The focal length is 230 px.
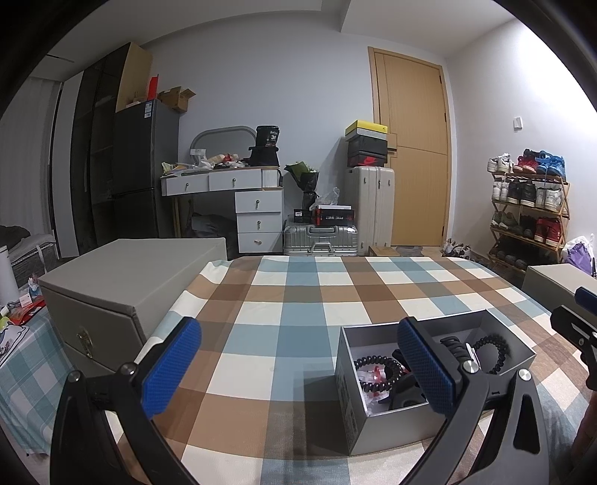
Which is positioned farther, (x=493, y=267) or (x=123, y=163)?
(x=123, y=163)

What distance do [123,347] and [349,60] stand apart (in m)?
2.570

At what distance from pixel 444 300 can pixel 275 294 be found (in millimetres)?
300

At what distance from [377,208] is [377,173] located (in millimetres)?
255

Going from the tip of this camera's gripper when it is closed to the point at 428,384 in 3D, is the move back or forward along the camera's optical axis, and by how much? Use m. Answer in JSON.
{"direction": "back", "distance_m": 0.064}

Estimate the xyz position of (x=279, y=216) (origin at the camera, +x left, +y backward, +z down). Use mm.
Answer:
(142, -1632, -273)

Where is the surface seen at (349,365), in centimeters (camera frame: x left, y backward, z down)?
(-3.7, -15.5, 8.3)

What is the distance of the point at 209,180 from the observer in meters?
1.514

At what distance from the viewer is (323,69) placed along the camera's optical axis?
164.5 centimetres

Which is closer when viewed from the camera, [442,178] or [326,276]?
[326,276]

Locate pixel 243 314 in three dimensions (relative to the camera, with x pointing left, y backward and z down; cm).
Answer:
(8.2, -32.3, 8.8)

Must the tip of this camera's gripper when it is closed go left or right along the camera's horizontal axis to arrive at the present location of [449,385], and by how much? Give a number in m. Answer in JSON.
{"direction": "right", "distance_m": 0.050}

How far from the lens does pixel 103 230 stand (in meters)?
1.622

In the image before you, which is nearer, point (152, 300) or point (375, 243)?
point (152, 300)

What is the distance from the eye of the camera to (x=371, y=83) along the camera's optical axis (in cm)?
168.4

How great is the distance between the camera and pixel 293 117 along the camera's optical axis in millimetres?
1803

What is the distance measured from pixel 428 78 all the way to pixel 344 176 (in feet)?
5.250

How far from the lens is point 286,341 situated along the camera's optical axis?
266 millimetres

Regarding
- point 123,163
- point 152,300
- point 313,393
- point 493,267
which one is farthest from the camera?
point 123,163

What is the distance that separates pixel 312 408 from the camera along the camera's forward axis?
6.75 inches

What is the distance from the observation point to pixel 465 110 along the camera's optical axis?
153.9cm

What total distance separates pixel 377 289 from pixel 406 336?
319mm

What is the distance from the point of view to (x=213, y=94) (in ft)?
5.554

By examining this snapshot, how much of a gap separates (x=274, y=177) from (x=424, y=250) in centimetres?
161.5

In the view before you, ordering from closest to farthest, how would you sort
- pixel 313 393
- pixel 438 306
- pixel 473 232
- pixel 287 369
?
1. pixel 313 393
2. pixel 287 369
3. pixel 438 306
4. pixel 473 232

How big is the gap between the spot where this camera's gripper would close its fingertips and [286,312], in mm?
209

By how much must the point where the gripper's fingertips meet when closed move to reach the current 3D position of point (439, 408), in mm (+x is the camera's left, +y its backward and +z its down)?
(-50, 75, 19)
